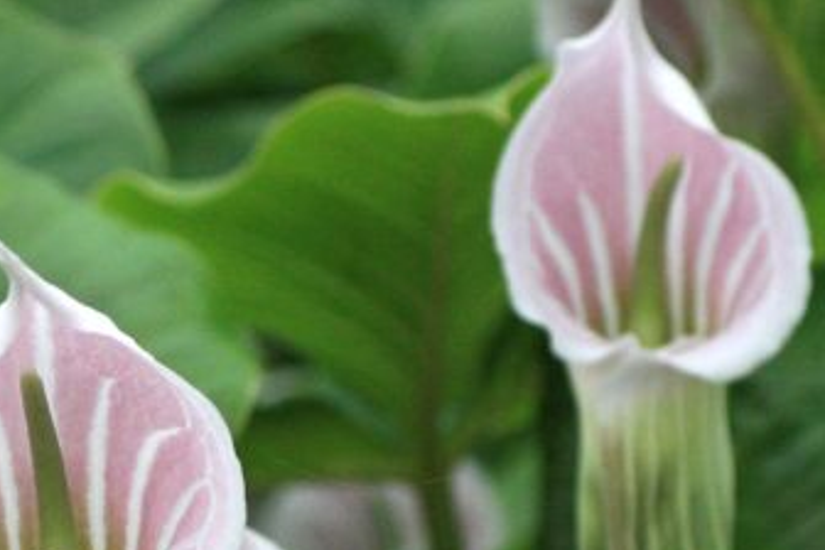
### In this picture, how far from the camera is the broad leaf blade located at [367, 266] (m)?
about 0.812 m

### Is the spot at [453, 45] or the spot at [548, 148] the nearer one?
the spot at [548, 148]

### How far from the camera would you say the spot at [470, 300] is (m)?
about 0.815 m

